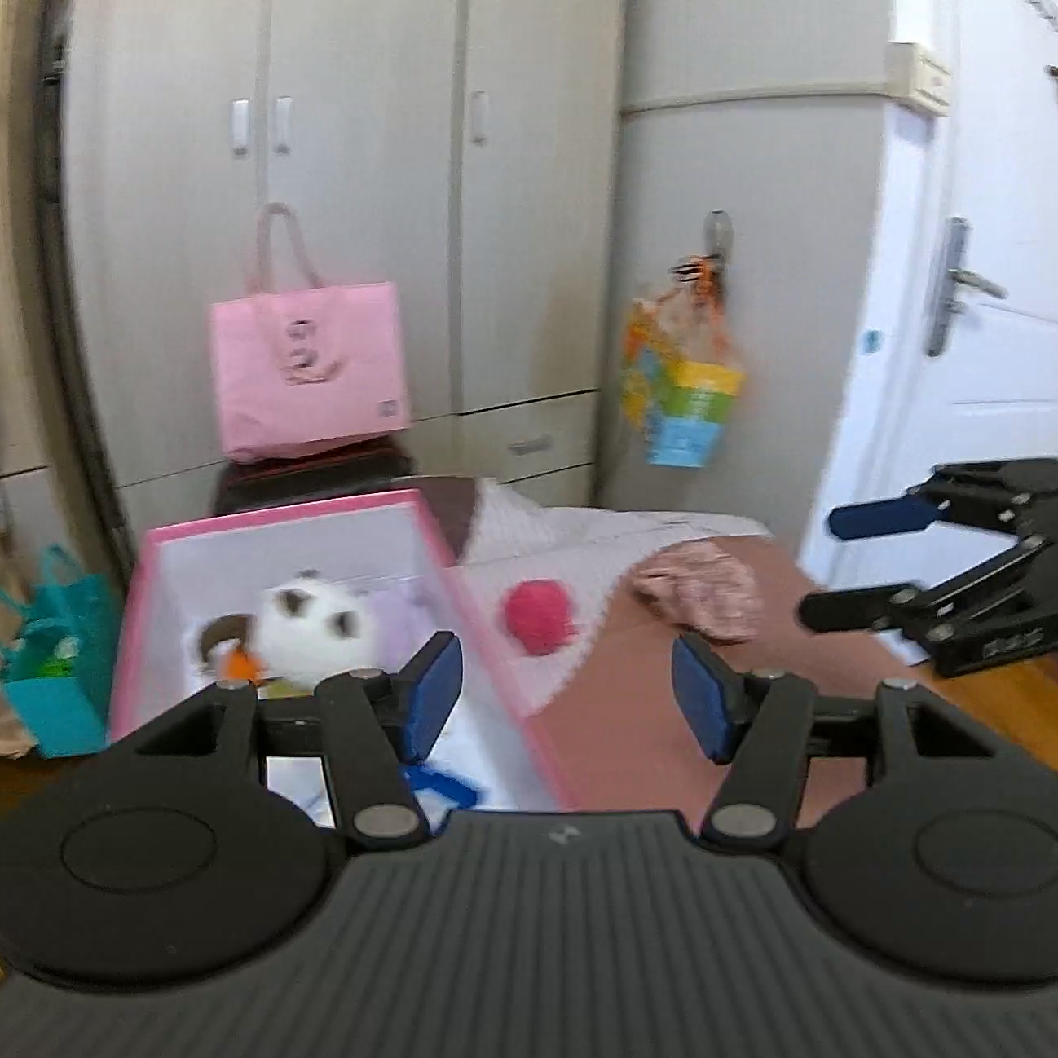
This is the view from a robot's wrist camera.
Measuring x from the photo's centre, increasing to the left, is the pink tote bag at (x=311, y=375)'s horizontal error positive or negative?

positive

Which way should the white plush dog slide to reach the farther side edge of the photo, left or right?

right

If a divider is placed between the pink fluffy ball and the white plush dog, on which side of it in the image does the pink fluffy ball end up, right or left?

right

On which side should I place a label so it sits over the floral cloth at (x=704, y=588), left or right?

right

